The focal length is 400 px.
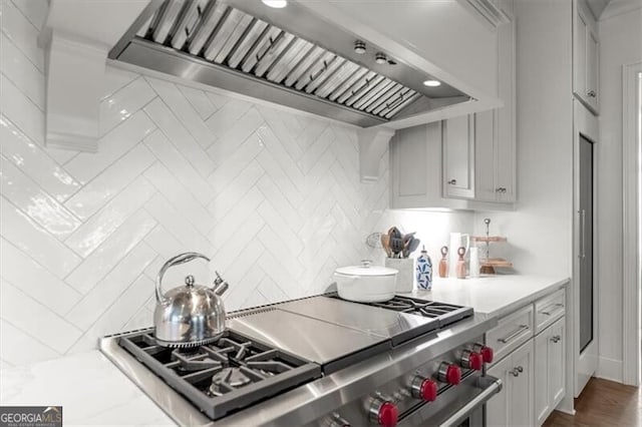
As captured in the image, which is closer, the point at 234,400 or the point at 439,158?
the point at 234,400

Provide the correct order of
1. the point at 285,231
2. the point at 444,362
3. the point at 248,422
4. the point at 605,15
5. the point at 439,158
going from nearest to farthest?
1. the point at 248,422
2. the point at 444,362
3. the point at 285,231
4. the point at 439,158
5. the point at 605,15

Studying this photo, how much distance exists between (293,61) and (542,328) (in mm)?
1886

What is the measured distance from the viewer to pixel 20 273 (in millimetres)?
1040

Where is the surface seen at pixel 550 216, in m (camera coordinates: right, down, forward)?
(1.55, 0.02, 2.73)

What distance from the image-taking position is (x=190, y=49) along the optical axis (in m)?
1.20

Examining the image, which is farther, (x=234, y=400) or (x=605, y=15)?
(x=605, y=15)

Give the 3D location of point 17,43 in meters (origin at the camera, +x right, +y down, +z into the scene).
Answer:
(-0.79, -0.44, 1.05)

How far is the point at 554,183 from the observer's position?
107 inches

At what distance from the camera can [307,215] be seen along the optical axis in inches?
70.5

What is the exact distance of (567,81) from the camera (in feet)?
8.75

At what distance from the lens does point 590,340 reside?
9.71 ft

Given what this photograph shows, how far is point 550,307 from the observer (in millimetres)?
2311

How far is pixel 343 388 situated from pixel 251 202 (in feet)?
2.78

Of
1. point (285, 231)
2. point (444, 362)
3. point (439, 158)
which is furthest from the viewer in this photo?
point (439, 158)

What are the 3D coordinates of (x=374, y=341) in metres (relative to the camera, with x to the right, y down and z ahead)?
(0.15, 0.36, 1.15)

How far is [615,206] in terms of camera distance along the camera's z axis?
305 centimetres

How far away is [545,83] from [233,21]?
2.41 m

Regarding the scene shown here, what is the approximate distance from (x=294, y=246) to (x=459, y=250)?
4.23ft

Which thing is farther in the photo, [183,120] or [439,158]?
[439,158]

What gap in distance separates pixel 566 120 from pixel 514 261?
1.01m

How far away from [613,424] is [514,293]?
49.4 inches

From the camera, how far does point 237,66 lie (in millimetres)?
1341
